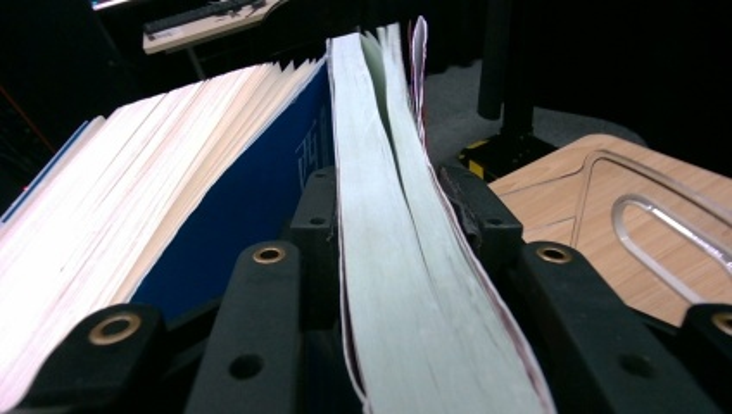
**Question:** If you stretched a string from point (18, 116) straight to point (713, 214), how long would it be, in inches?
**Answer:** Roughly 76.9 inches.

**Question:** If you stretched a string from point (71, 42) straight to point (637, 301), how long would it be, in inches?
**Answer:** Roughly 62.0 inches.

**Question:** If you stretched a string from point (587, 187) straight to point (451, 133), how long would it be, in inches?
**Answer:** Roughly 65.0 inches.

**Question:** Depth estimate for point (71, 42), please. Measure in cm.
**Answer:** Around 118.4 centimetres.

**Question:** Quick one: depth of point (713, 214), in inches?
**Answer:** I'd say 6.7 inches.

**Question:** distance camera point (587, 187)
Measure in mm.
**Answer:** Maybe 241 millimetres.

